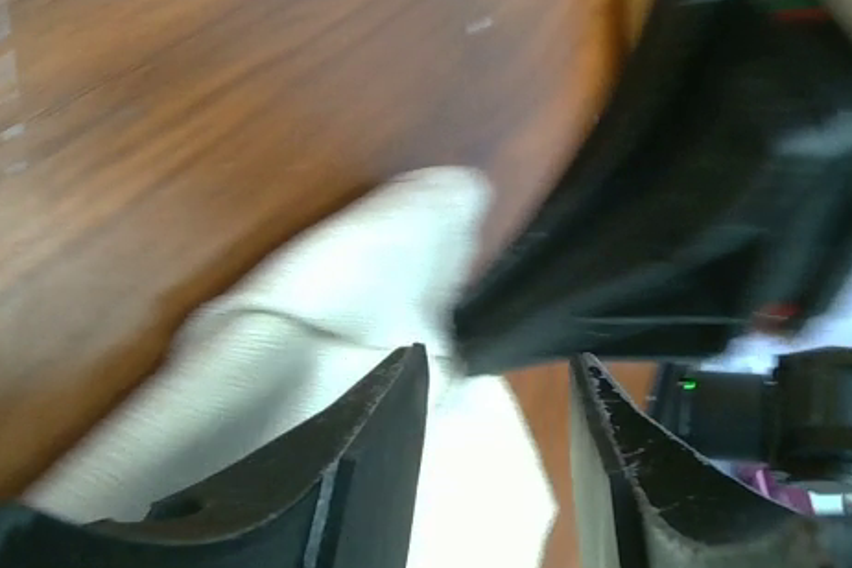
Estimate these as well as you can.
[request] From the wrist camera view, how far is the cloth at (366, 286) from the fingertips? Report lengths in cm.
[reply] Around 4.1 cm.
